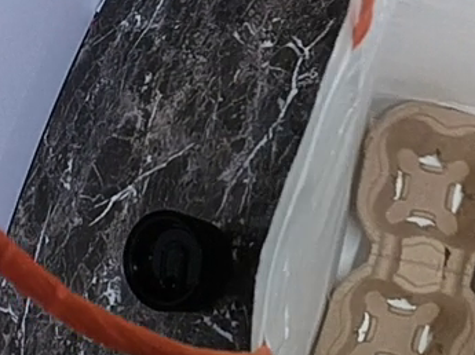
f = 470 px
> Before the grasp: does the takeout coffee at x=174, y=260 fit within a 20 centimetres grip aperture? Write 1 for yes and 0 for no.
1
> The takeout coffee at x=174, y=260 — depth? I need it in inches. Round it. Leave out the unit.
16
